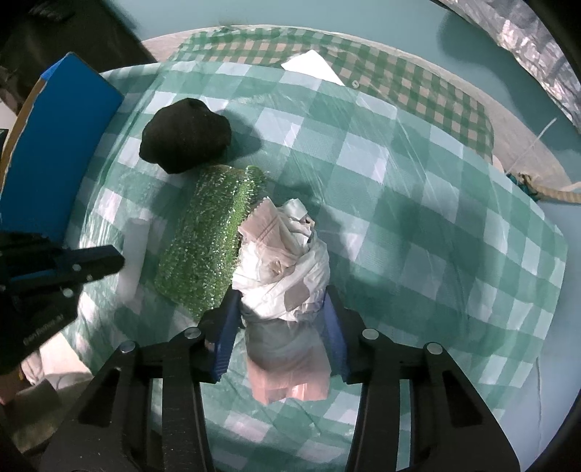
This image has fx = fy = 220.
How far away does the spot at [187, 337] sit from the point where this was shot?
Answer: About 7.3 centimetres.
Of the checked worktop at pixel [436, 218] and the spot at [223, 87], which one is farther from the camera?
Answer: The spot at [223, 87].
does the glittery green sponge at pixel [214, 240] sit further than 6 centimetres away from the lens
Answer: Yes.
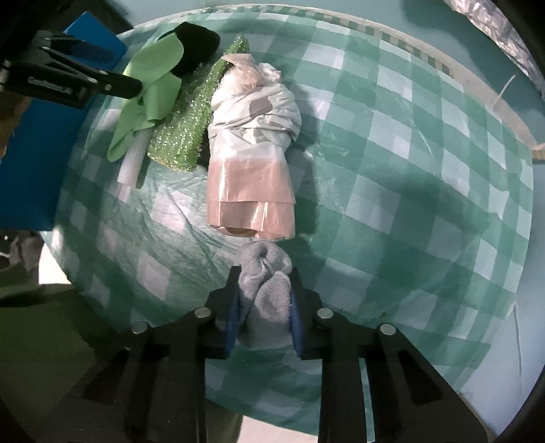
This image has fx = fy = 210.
How far away does the white tube at pixel [131, 164] sit from the point where this was shot?
Answer: About 15.4 centimetres.
Of the grey sock at pixel [267, 290] and the spot at [359, 161], which one is farther from the camera?
Answer: The spot at [359, 161].
does the green sheet at pixel [150, 92] sit further than 20 centimetres away from the lens
Answer: No.
